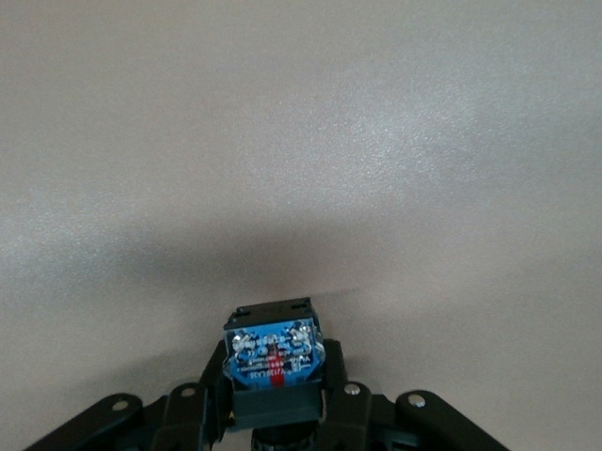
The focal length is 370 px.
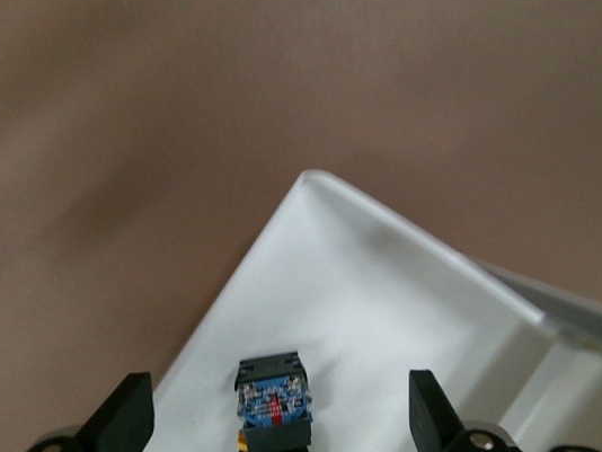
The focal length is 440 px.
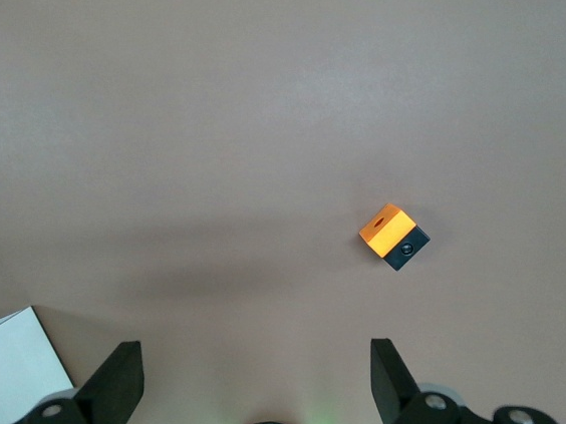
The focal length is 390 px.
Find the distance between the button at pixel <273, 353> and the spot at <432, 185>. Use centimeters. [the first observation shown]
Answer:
9.1 cm
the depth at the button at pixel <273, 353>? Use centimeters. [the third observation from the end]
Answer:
12.8 cm
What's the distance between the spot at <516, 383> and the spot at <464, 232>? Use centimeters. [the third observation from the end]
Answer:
7.0 cm
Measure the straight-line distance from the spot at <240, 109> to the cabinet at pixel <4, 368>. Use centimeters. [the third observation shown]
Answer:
53.3 cm
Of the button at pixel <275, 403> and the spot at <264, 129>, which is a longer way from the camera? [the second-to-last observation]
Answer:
the spot at <264, 129>
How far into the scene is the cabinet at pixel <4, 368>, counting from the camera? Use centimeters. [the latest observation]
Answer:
58.3 cm
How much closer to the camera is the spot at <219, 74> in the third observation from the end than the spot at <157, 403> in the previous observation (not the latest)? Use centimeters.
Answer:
8.3 cm
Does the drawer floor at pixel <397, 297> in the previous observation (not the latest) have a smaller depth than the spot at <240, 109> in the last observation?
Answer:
yep
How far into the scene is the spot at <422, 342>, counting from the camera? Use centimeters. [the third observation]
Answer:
68.6 cm
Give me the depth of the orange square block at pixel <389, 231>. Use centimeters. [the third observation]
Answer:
57.6 cm
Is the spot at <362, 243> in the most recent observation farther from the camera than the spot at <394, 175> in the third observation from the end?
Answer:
yep
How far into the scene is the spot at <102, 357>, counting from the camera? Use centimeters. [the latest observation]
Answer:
69.7 cm
